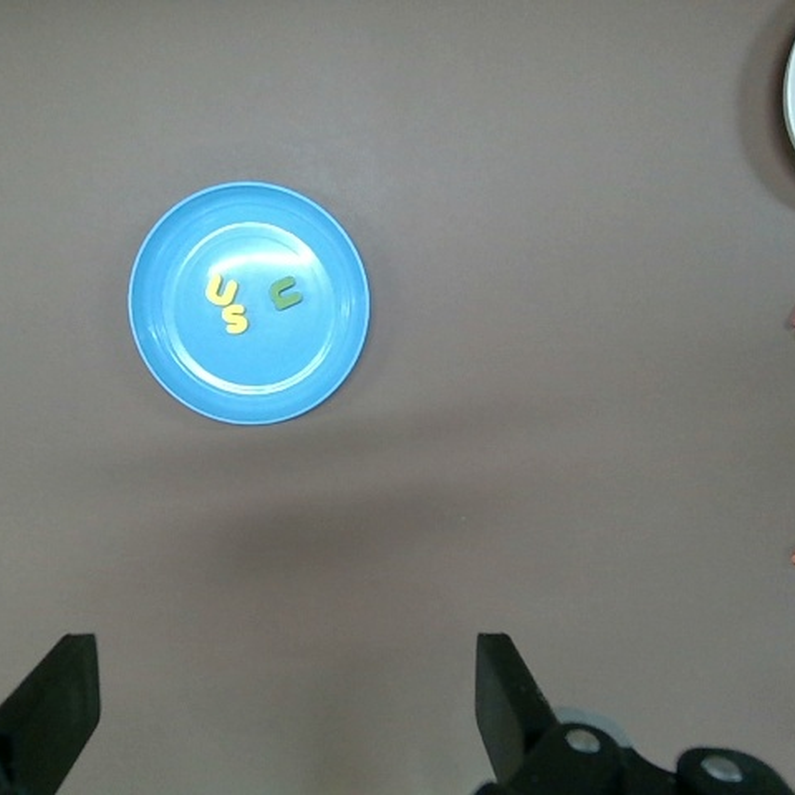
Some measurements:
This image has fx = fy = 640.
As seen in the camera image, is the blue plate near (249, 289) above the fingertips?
Yes.
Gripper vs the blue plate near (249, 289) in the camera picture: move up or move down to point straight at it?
In the wrist camera frame, the gripper points at the blue plate by going up.
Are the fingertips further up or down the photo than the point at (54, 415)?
The fingertips are further down in the photo.
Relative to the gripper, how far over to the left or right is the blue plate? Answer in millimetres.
The off-center distance of the blue plate from the gripper centerline is 58 mm to the left.
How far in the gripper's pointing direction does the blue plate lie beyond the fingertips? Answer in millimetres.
For the fingertips to be even with the blue plate, the arm must advance 388 mm.
